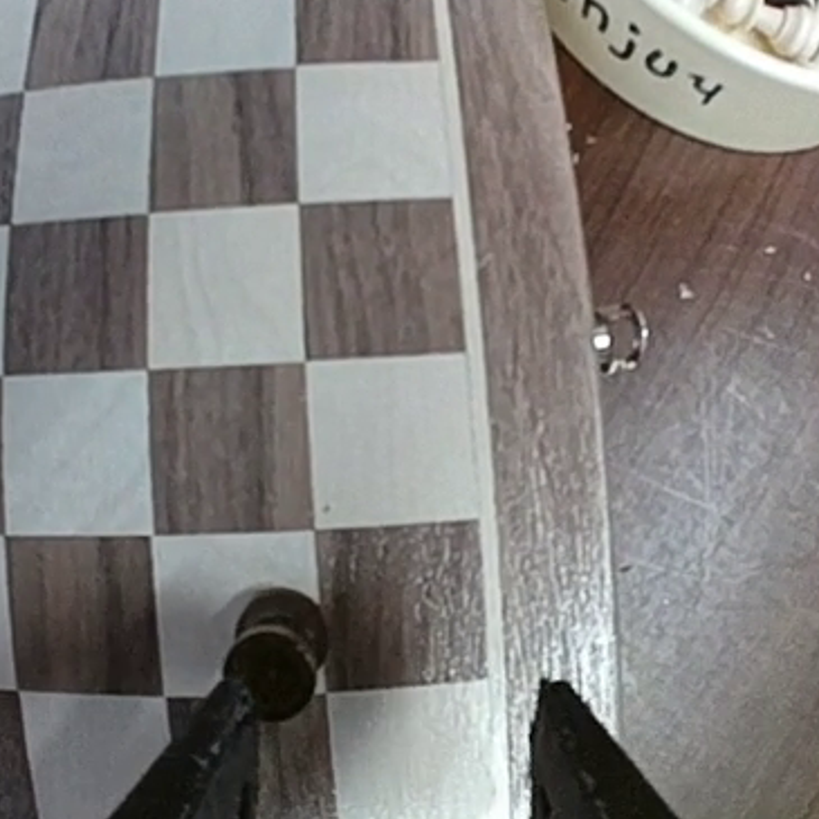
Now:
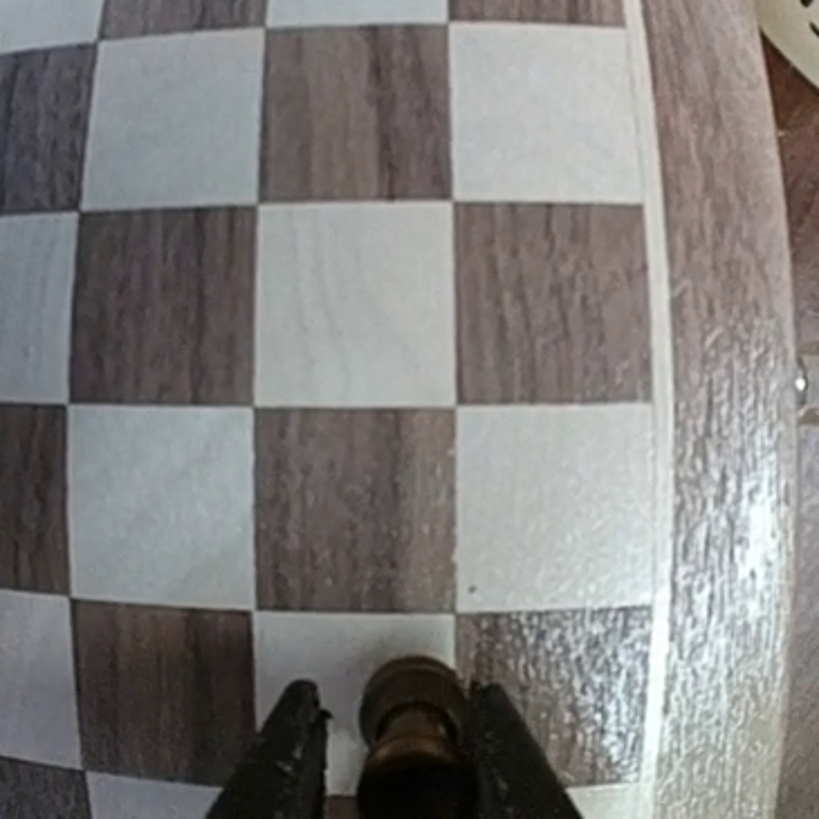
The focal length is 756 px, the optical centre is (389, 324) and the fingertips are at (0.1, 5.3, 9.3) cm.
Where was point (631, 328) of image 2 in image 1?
[444, 294]
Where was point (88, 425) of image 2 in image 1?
[19, 391]
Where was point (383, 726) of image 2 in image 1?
[256, 622]
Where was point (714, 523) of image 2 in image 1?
[527, 449]
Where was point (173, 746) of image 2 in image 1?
[91, 661]
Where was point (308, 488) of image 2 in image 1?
[192, 432]
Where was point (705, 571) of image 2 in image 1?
[524, 488]
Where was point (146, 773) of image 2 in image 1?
[70, 688]
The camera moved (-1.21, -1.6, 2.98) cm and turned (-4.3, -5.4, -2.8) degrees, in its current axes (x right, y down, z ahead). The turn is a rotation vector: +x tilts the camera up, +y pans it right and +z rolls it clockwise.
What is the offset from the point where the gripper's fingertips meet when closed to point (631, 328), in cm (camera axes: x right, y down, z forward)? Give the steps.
In image 1: (444, 294)
Lens distortion: too large to triangulate
Depth by eye ≈ 10.9 cm
Right of the camera = (x − centre x) × depth ÷ focal length = (631 − 389) × 10.9 ÷ 756 = 3.5 cm
Down from the camera = (y − centre y) × depth ÷ focal length = (328 − 324) × 10.9 ÷ 756 = 0.1 cm
From the fingertips = (right, down, depth) − fingertips = (3.5, 0.1, 10.9) − (0.1, 5.3, 9.3) = (3.4, -5.2, 1.6) cm
Between the fingers? no
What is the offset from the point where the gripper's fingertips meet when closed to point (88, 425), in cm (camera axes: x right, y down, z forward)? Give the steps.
In image 1: (19, 391)
Lens distortion: noticeable, but triangulation still works here
Without the rotation = (19, 391) rotated by (4.3, 5.4, 2.8) degrees = (103, 317)
Disparity in y = 317 − 425 = -108 px
Pixels from centre = 317 − 324 = -7 px
Depth = (focal length × move down − pixels from centre × move ahead) ÷ disparity = (756 × (-1.6) − (-7) × 2.98) ÷ (-108) = (-1209.6 − (-20.86)) ÷ (-108) = -1188.74 ÷ (-108) = 11.0 cm
Right of the camera ≈ -4.7 cm
Down from the camera ≈ 1.6 cm
From the fingertips = (right, down, depth) − fingertips = (-4.7, 1.6, 11.0) − (0.1, 5.3, 9.3) = (-4.8, -3.7, 1.7) cm
Between the fingers? no
